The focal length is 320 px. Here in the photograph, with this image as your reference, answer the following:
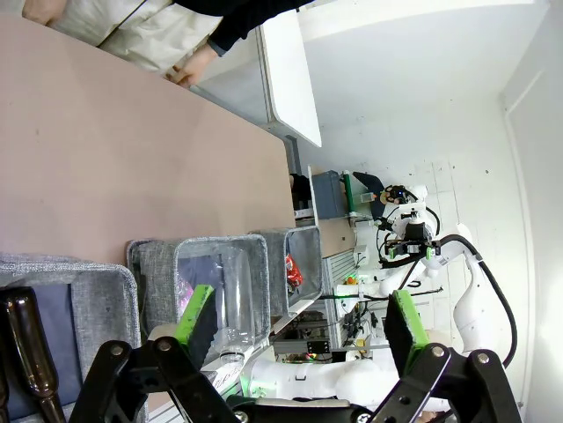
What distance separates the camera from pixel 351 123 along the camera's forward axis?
11.083 ft

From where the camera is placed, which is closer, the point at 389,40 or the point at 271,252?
the point at 271,252

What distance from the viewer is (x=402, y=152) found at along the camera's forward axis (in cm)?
317.5

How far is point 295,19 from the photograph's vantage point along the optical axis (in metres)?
1.617

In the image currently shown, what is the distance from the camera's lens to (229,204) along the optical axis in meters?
0.751

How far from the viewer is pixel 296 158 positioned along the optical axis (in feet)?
11.501

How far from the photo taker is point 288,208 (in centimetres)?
108.9

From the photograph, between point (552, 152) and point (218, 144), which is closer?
point (218, 144)

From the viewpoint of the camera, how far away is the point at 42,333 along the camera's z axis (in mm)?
264

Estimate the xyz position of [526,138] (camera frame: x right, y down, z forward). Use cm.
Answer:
(229.0, -72.2, 229.9)

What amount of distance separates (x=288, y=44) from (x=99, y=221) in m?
1.327

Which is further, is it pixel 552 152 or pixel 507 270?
pixel 507 270

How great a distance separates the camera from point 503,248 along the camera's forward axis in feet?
8.752

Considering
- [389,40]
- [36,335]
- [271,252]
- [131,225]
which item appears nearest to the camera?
[36,335]

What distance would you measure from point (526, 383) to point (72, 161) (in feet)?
13.203

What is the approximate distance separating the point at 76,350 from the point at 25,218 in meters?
0.182

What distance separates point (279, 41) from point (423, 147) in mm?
2327

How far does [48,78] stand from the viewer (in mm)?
337

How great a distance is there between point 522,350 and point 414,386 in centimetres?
372.8

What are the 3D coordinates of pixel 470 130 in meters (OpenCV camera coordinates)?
(1.956, -0.883, 2.832)

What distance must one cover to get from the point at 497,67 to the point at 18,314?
3.129m

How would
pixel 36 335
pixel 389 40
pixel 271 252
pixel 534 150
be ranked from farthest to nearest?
pixel 534 150
pixel 389 40
pixel 271 252
pixel 36 335

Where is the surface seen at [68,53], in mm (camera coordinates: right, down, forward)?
(-326, -249, 365)
